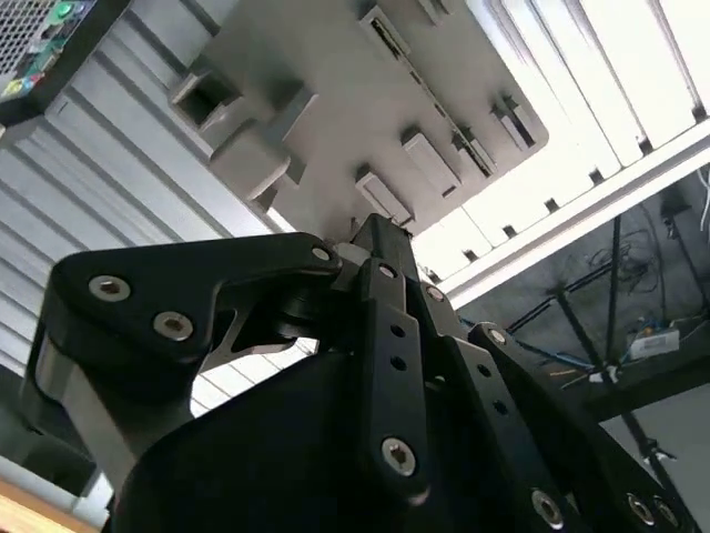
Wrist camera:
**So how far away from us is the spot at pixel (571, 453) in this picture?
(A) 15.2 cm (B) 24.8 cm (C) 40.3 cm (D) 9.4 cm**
D

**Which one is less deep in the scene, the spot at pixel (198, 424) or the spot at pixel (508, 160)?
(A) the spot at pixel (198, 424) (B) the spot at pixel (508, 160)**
A

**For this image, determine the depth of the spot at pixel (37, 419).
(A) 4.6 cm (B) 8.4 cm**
B

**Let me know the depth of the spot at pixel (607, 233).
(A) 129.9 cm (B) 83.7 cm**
A

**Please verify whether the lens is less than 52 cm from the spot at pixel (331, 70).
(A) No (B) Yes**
B

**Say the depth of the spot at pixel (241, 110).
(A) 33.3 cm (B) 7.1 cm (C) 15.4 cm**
A

